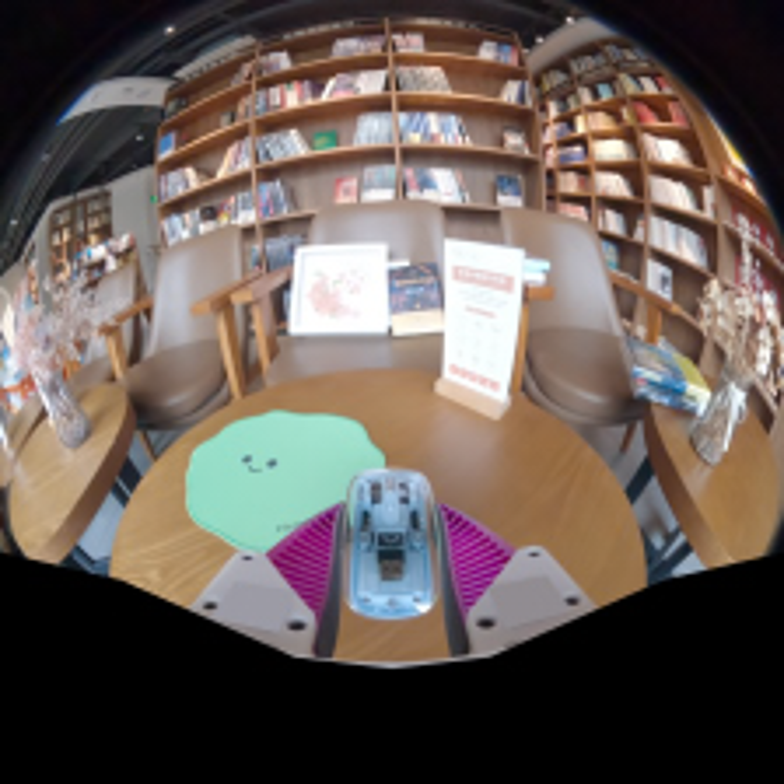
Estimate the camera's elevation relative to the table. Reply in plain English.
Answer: It's 0.257 meters up.
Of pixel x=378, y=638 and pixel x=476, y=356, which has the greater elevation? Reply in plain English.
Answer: It's pixel x=476, y=356.
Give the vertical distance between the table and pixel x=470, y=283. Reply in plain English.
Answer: It's 0.166 meters up.
